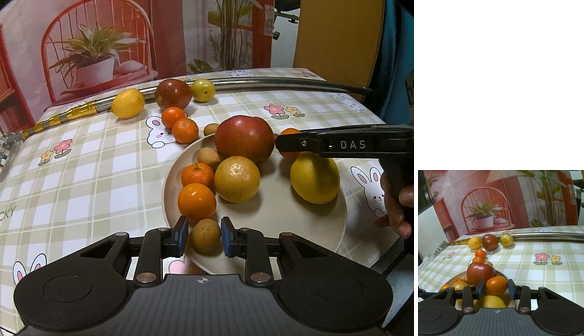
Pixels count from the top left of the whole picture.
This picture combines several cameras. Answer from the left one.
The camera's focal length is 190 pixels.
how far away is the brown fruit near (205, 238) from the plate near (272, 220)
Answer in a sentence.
The actual distance between the plate near (272, 220) and the brown fruit near (205, 238) is close to 81 mm.

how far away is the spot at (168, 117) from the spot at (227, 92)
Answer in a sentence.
The actual distance between the spot at (227, 92) and the spot at (168, 117) is close to 181 mm.

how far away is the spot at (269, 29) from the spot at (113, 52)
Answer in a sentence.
The actual distance between the spot at (113, 52) and the spot at (269, 29) is close to 627 mm.

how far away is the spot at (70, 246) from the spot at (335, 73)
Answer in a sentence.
The actual distance between the spot at (335, 73) and the spot at (70, 246) is close to 838 mm.

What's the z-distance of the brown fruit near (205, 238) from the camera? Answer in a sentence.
Relative to the camera, the brown fruit near (205, 238) sits at a depth of 141 mm.

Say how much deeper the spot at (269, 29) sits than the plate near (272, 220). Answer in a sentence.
Measured from the camera, the spot at (269, 29) sits behind the plate near (272, 220) by 430 mm.

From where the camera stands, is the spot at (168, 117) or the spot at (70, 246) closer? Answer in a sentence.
Between the spot at (168, 117) and the spot at (70, 246), the lens is nearest to the spot at (70, 246).

